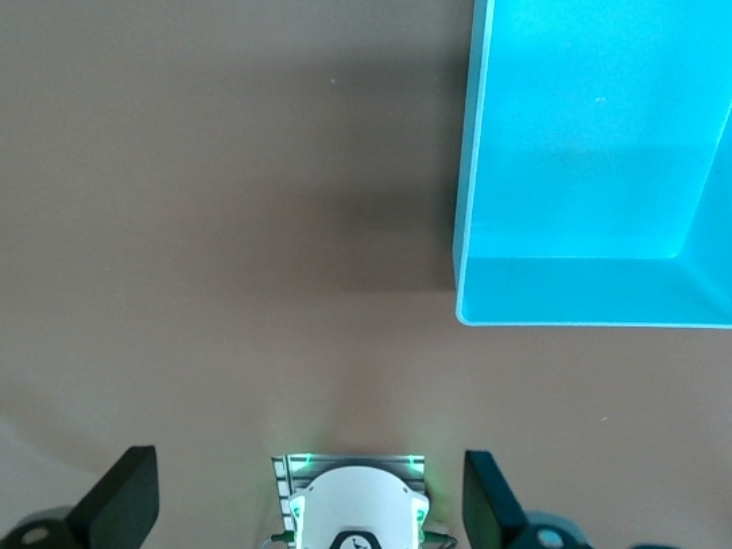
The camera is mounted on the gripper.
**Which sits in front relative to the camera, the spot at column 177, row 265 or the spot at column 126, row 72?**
The spot at column 126, row 72.

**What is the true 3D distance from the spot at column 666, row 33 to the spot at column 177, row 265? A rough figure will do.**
That's roughly 478mm.

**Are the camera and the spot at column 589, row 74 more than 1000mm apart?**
Nope.

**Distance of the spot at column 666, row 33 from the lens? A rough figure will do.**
The camera is 412mm from the spot at column 666, row 33.

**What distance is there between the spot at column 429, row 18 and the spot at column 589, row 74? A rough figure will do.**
The distance is about 140mm.

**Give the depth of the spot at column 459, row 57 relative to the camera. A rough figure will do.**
Estimated at 423mm.

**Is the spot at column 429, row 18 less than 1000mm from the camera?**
Yep.

